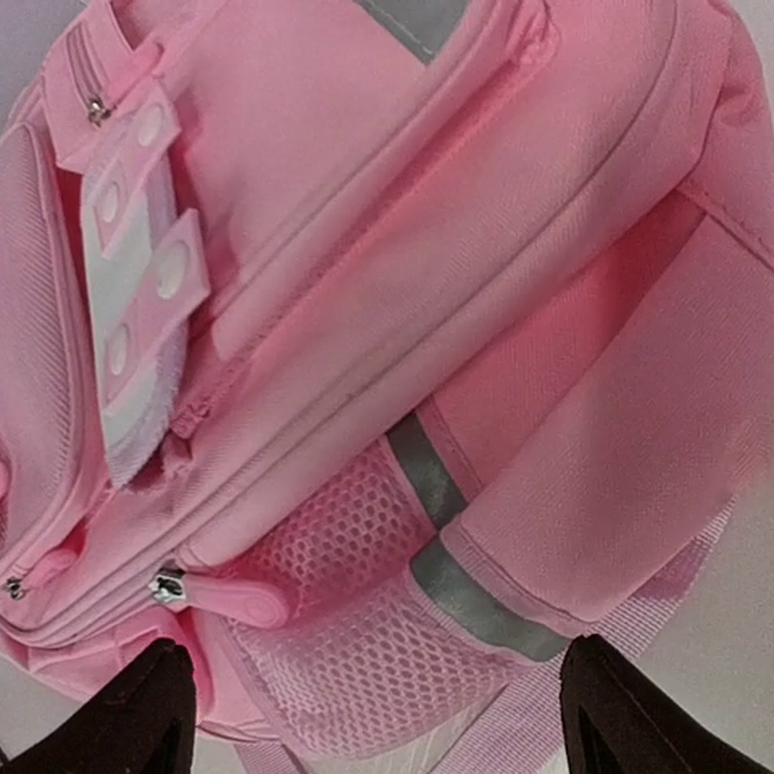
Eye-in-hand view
Q1. The grey strip at (436, 492): still ahead of the fingertips after they advance 2 centimetres in the direction they face?
A1. yes

Q2. Estimate how far the grey strip at (436, 492) sits to the left or right of the gripper tips. (Unit: cm) No need to be exact. Use signs: + is right.
A2. 1

